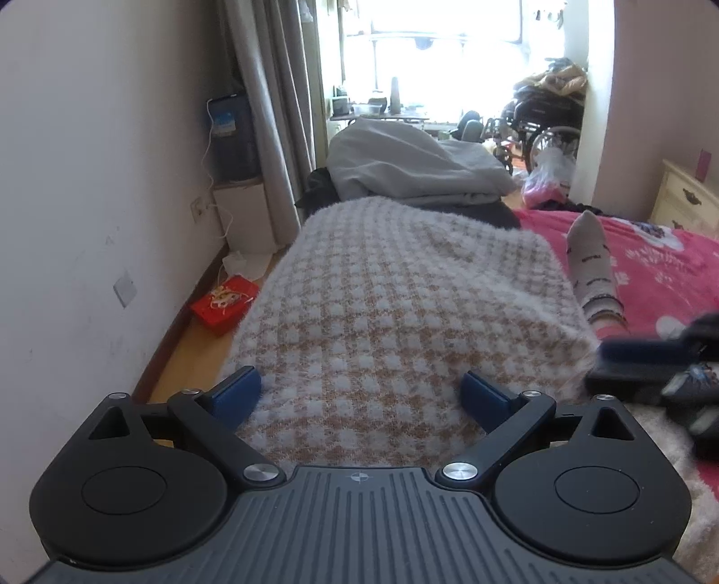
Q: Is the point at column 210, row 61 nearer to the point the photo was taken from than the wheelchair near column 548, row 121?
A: Yes
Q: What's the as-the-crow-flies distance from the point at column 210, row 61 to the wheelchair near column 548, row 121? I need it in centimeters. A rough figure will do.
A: Around 187 centimeters.
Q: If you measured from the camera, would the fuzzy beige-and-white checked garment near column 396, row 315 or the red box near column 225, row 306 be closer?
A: The nearer one is the fuzzy beige-and-white checked garment.
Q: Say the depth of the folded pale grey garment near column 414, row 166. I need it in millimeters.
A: Depth: 404 millimeters.
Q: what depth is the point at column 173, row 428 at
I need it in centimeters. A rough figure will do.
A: The depth is 8 centimeters.
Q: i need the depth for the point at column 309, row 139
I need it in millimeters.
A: The camera is 1385 millimeters from the point at column 309, row 139.
